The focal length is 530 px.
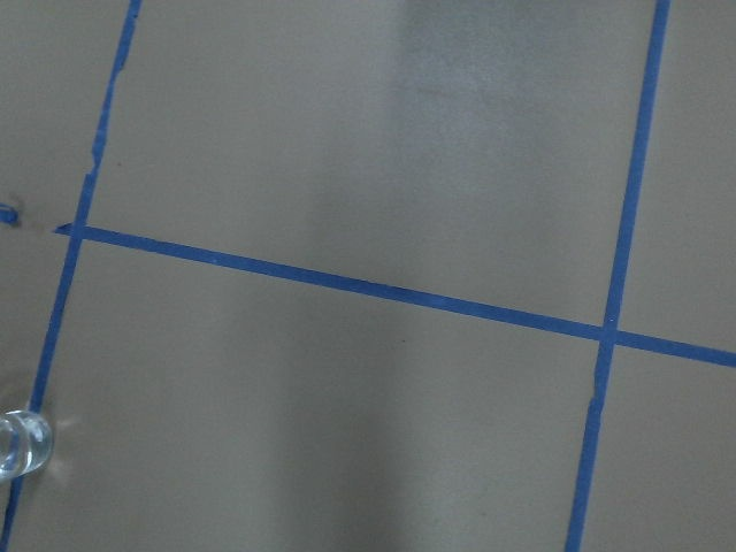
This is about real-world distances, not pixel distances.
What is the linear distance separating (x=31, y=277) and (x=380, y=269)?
0.270m

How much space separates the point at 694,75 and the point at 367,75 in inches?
9.34

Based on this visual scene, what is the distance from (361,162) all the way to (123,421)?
0.862 ft

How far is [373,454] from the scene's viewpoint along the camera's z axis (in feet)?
1.250

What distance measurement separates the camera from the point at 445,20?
0.401 metres

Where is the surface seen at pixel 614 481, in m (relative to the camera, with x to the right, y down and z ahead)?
(0.169, 0.143, 0.367)

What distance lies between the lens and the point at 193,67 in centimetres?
41.4

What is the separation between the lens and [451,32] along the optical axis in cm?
40.0

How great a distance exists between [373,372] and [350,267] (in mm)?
78

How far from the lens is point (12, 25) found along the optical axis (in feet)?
1.408

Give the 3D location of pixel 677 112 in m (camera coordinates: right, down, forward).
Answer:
(0.222, -0.117, 0.382)

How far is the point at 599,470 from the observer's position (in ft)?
1.207

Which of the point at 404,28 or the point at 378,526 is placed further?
the point at 404,28

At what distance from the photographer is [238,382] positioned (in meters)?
0.392

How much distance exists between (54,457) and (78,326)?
3.93 inches

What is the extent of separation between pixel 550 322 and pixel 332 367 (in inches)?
6.26

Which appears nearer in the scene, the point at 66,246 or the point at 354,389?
the point at 354,389

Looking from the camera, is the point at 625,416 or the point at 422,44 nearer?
the point at 625,416

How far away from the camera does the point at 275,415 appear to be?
0.388 m

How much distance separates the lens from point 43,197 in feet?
1.363

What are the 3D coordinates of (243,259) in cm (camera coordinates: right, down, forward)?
(-9.5, -1.1, 39.9)
